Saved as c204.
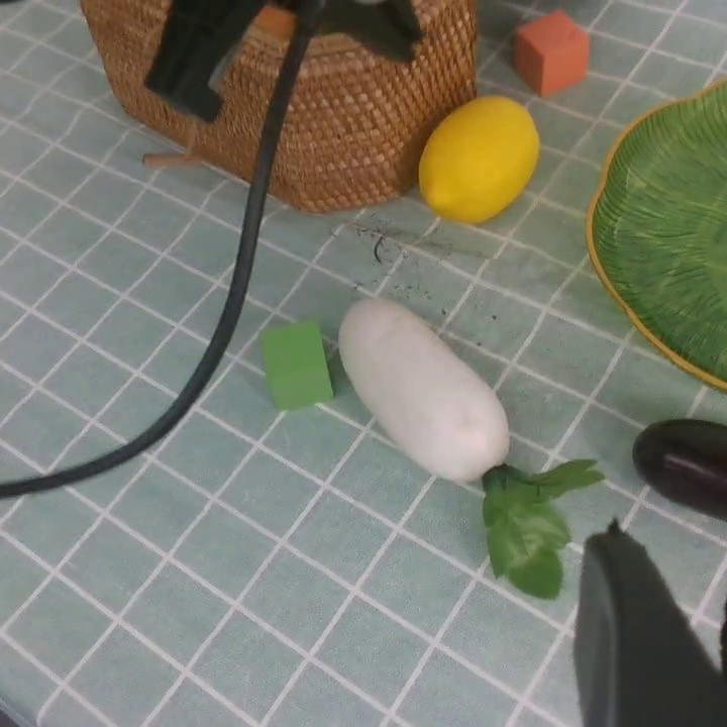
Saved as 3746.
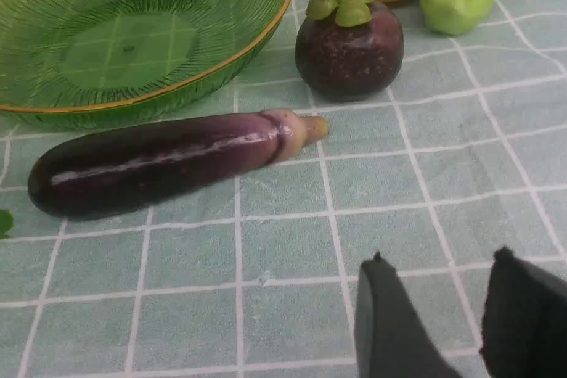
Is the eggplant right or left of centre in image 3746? Left
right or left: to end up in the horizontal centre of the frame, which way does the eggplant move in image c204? Left
